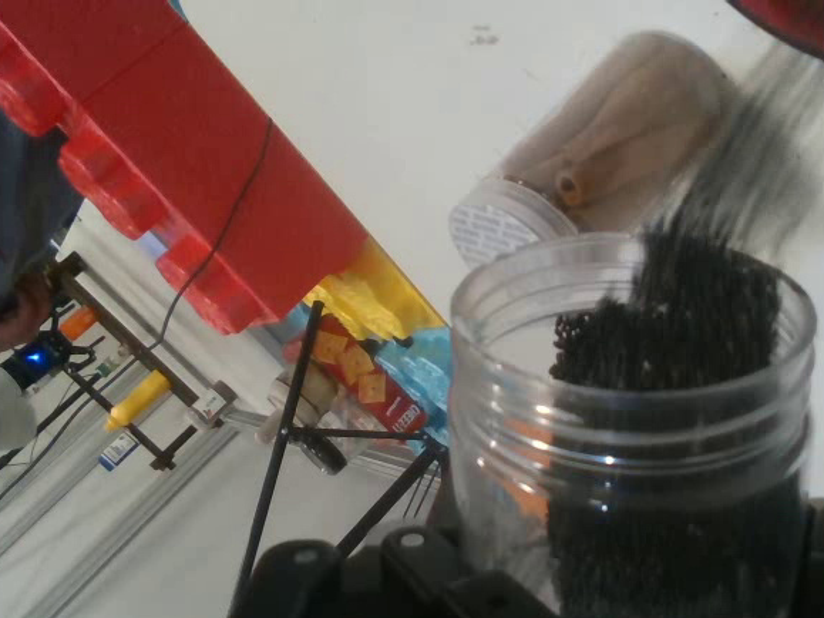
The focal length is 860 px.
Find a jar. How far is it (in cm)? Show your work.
Position in the image: (595, 167)
Edges: (548, 119), (644, 216)
Apparent size = sqrt((644 - 548)^2 + (216 - 119)^2) = 136 px
Actual size ≈ 5.7 cm
Distance from the camera = focal length * actual size / apparent size = 860 * 5.7 / 136 = 36.0 cm
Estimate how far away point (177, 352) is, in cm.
200.8
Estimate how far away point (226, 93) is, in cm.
91.3
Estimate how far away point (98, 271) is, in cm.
193.7
